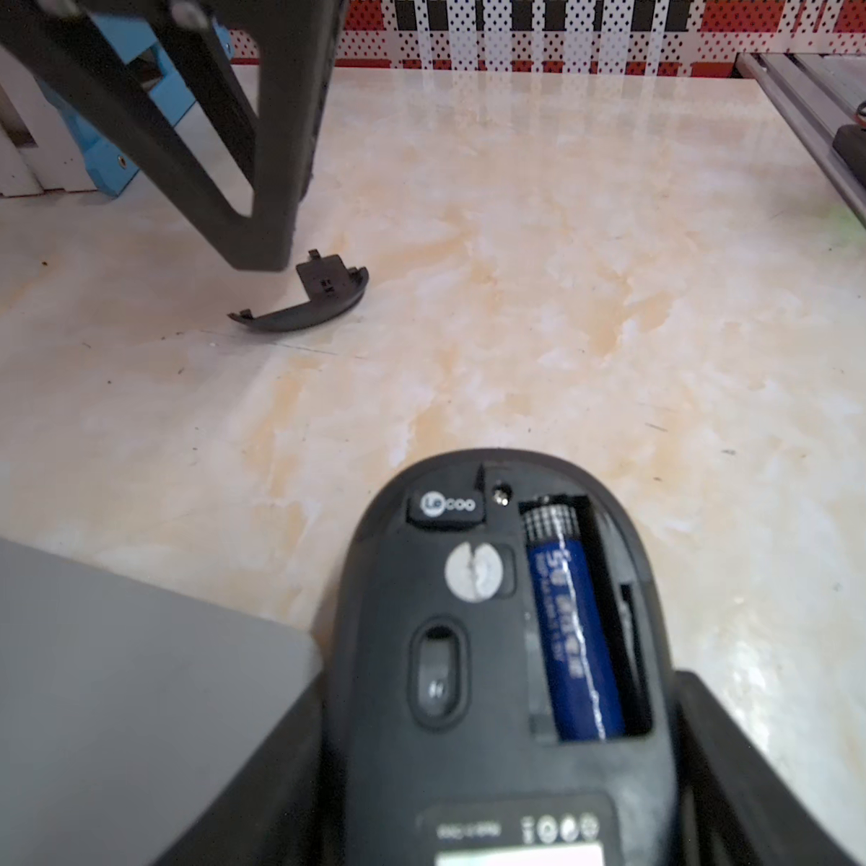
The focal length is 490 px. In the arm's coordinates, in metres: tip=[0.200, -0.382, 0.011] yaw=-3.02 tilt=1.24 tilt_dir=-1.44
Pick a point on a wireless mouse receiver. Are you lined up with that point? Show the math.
Wireless mouse receiver: at (450, 506)
Where the gripper would land if lowered straight down: (502, 703)
Gap right in the image ~ -0.009 m
Gap up in the image ~ 0.023 m
Image right, in the arm's axes = (cos(yaw), sin(yaw)) = (cos(-3.02), sin(-3.02)) = (-0.993, -0.121)
Image up, in the arm's axes = (-sin(yaw), cos(yaw)) = (0.121, -0.993)
Move = gap right * image right + gap up * image up = -0.009 * (-0.993, -0.121) + 0.023 * (0.121, -0.993) = (0.012, -0.022) m
Goal = tip + move = (0.200, -0.382) + (0.012, -0.022) = (0.212, -0.404) m
Length of the move = sqrt(0.012**2 + (-0.022)**2) = 0.025 m
Lined up (within 0.02 m)? 0.025 >= 0.02, so no
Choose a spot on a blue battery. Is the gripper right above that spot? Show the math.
Blue battery: at (574, 636)
Where the gripper would land if lowered straight down: (502, 703)
Gap right in the image ~ 0.012 m
Gap up in the image ~ 0.003 m
Image right, in the arm's axes = (cos(yaw), sin(yaw)) = (cos(-3.02), sin(-3.02)) = (-0.993, -0.121)
Image up, in the arm's axes = (-sin(yaw), cos(yaw)) = (0.121, -0.993)
Move = gap right * image right + gap up * image up = 0.012 * (-0.993, -0.121) + 0.003 * (0.121, -0.993) = (-0.012, -0.004) m
Goal = tip + move = (0.200, -0.382) + (-0.012, -0.004) = (0.188, -0.386) m
Length of the move = sqrt((-0.012)**2 + (-0.004)**2) = 0.013 m
Lined up (within 0.02 m)? 0.013 < 0.02, so yes
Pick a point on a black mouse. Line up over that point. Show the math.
Black mouse: at (439, 763)
Where the gripper would land if lowered straight down: (502, 703)
Gap right in the image ~ -0.009 m
Gap up in the image ~ -0.014 m
Image right, in the arm's axes = (cos(yaw), sin(yaw)) = (cos(-3.02), sin(-3.02)) = (-0.993, -0.121)
Image up, in the arm's axes = (-sin(yaw), cos(yaw)) = (0.121, -0.993)
Move = gap right * image right + gap up * image up = -0.009 * (-0.993, -0.121) + (-0.014) * (0.121, -0.993) = (0.007, 0.015) m
Goal = tip + move = (0.200, -0.382) + (0.007, 0.015) = (0.207, -0.367) m
Length of the move = sqrt(0.007**2 + 0.015**2) = 0.017 m
Already lined up (within 0.02 m)? 0.017 < 0.02, so yes
